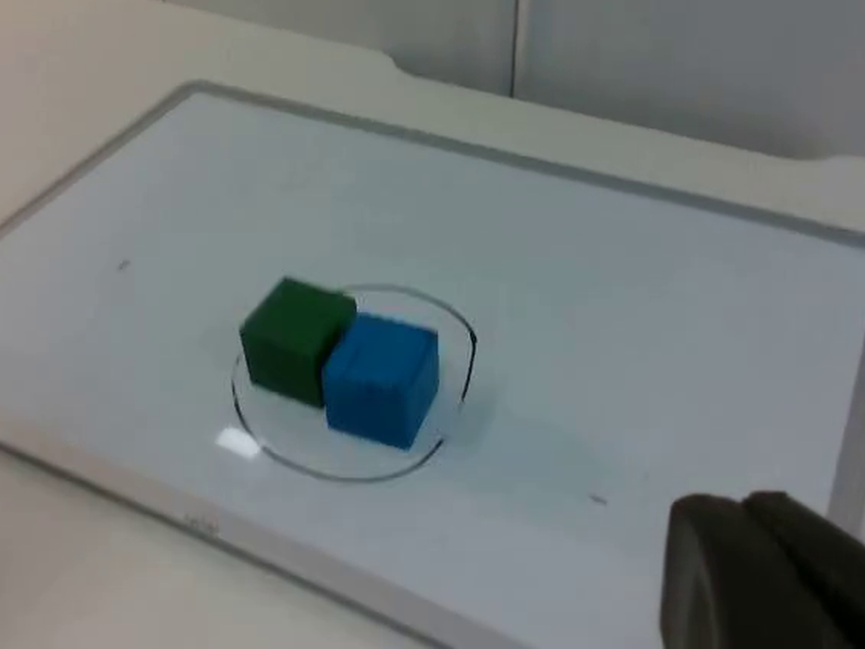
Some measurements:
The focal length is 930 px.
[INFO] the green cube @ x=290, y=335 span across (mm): 53
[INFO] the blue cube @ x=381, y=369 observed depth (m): 0.48
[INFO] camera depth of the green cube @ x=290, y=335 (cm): 51
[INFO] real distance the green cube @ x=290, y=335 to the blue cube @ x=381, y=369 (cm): 6
